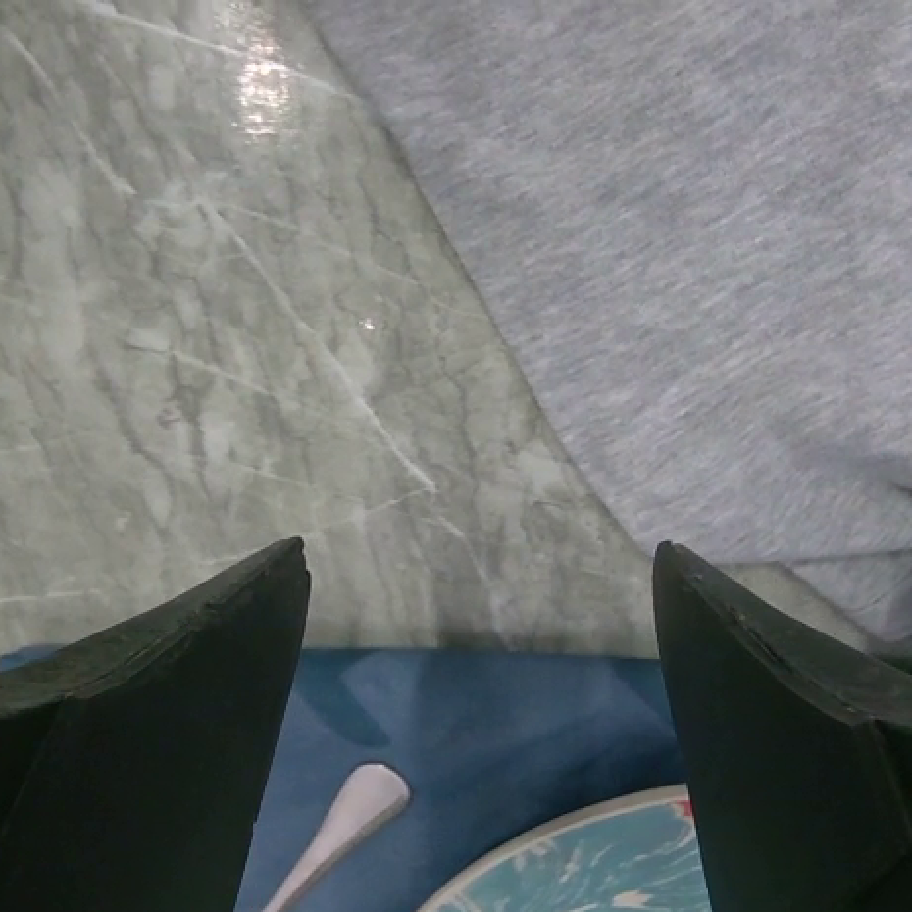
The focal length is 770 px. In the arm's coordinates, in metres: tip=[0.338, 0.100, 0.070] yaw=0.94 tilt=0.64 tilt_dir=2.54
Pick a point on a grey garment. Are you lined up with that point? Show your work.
Grey garment: pixel (787, 246)
Spot straight below the gripper: (490, 485)
Gap right in the image ≈ 0.073 m
Gap up in the image ≈ 0.062 m
Image right, in the arm's axes = (cos(yaw), sin(yaw)) = (cos(0.94), sin(0.94)) = (0.590, 0.808)
Image up, in the arm's axes = (-sin(yaw), cos(yaw)) = (-0.808, 0.590)
Move = gap right * image right + gap up * image up = 0.073 * (0.590, 0.808) + 0.062 * (-0.808, 0.590) = (-0.007, 0.096) m
Target = tip + move = (0.338, 0.100) + (-0.007, 0.096) = (0.331, 0.196) m
Length of the move = sqrt((-0.007)^2 + 0.096^2) = 0.096 m
Lined up (within 0.02 m)? 0.096 >= 0.02, so no
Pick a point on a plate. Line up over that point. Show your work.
Plate: pixel (608, 871)
Spot straight below the gripper: (490, 485)
Gap right in the image ≈ 0.033 m
Gap up in the image ≈ -0.106 m
Image right, in the arm's axes = (cos(yaw), sin(yaw)) = (cos(0.94), sin(0.94)) = (0.590, 0.808)
Image up, in the arm's axes = (-sin(yaw), cos(yaw)) = (-0.808, 0.590)
Move = gap right * image right + gap up * image up = 0.033 * (0.590, 0.808) + (-0.106) * (-0.808, 0.590) = (0.105, -0.036) m
Target = tip + move = (0.338, 0.100) + (0.105, -0.036) = (0.443, 0.064) m
Length of the move = sqrt(0.105^2 + (-0.036)^2) = 0.111 m
Lined up already (within 0.02 m)? 0.111 >= 0.02, so no
